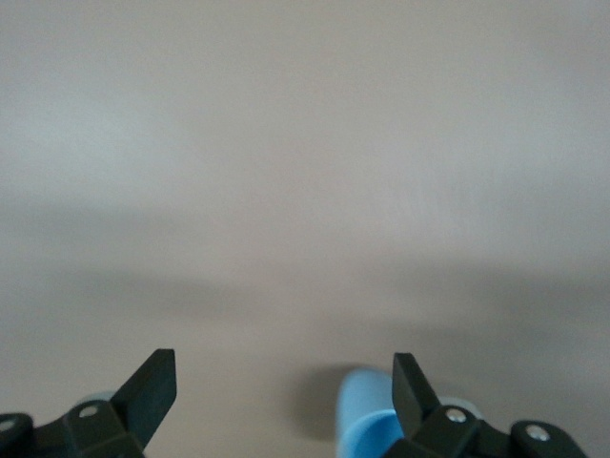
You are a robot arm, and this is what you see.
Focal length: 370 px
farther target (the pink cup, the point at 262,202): No pink cup visible
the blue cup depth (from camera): 27.2 cm
